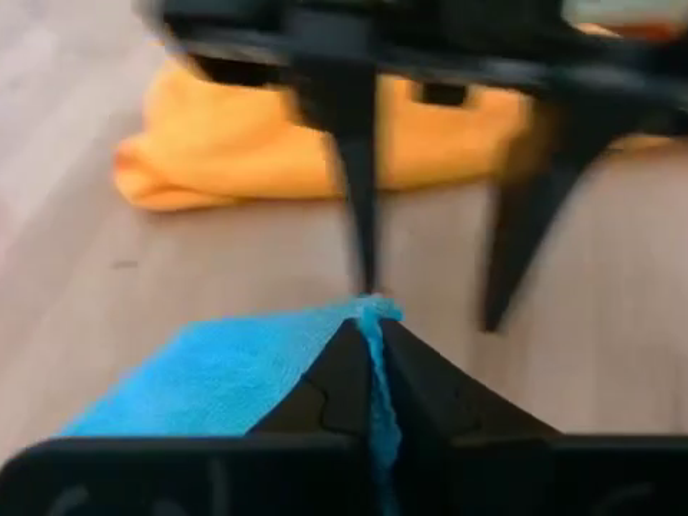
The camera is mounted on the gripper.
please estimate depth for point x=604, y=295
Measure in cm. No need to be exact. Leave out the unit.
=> 19
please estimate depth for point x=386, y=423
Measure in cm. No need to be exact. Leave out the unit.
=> 9
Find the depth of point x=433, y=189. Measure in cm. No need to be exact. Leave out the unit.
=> 23
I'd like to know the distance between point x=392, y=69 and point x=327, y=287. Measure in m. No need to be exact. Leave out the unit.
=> 0.10
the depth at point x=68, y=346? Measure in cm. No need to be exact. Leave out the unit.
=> 20
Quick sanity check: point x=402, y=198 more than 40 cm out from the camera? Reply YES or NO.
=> NO
